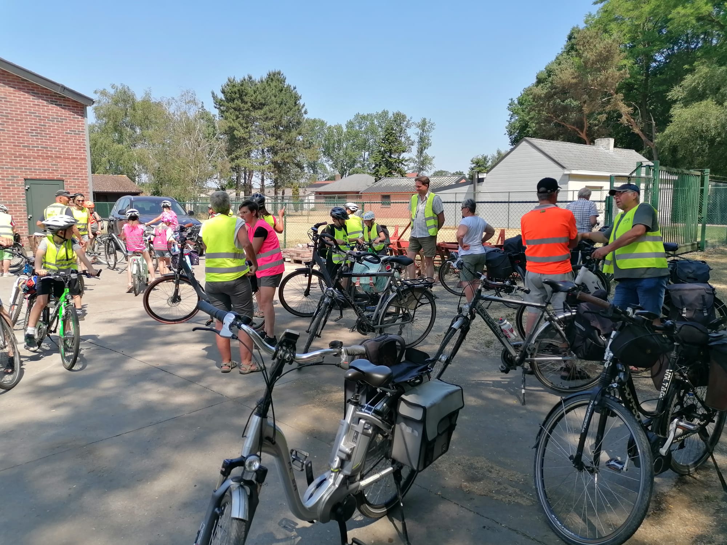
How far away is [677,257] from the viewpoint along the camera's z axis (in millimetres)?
7223

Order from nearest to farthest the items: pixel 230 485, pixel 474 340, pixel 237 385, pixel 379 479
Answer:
pixel 230 485 → pixel 379 479 → pixel 237 385 → pixel 474 340

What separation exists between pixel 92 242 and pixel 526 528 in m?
13.4

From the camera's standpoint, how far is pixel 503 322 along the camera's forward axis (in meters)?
4.81

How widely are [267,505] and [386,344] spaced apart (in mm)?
1247

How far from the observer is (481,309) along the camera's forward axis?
4.46 m

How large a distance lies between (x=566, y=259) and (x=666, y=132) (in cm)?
3023

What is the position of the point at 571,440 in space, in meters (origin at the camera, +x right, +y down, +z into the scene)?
(1.15, 0.93, 2.89)

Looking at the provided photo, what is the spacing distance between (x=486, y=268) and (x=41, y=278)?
5787mm

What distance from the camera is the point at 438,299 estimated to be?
933 centimetres

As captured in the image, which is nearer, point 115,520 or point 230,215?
point 115,520

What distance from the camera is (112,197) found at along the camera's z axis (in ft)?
151

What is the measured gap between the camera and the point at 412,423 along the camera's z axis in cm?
254

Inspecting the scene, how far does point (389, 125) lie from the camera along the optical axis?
222 feet

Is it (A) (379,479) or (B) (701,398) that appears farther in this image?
(B) (701,398)

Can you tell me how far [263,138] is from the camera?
57.3m

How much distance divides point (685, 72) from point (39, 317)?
45898 millimetres

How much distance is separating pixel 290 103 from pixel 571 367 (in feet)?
188

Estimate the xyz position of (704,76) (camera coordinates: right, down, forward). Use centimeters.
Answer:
(1831, -1052, 2814)

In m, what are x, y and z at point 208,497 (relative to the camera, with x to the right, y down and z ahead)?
(-0.93, 1.36, 3.16)

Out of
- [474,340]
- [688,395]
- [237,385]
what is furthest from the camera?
[474,340]

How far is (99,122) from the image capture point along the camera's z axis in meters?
54.2

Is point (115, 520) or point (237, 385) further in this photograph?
point (237, 385)
